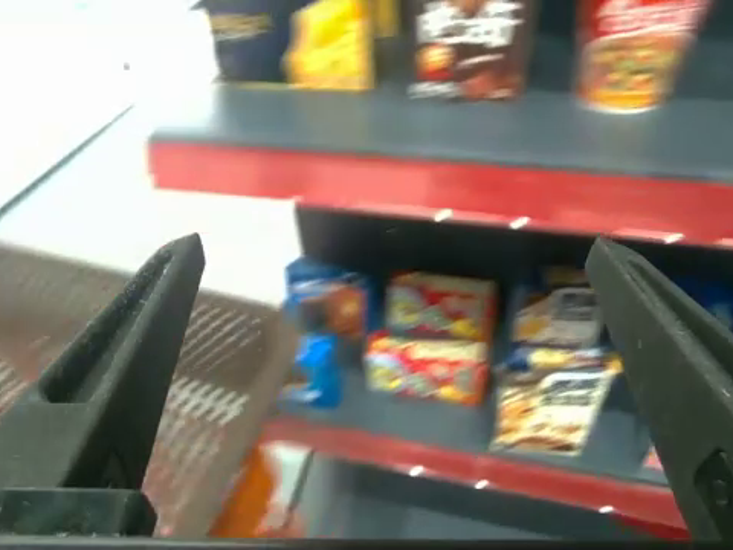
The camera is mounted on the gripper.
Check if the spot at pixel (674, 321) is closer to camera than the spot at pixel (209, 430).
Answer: Yes.
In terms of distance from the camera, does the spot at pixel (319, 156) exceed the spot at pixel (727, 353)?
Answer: Yes.
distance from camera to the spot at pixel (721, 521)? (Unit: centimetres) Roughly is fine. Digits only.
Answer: 8
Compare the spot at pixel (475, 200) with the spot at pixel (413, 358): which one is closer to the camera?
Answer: spot at pixel (475, 200)
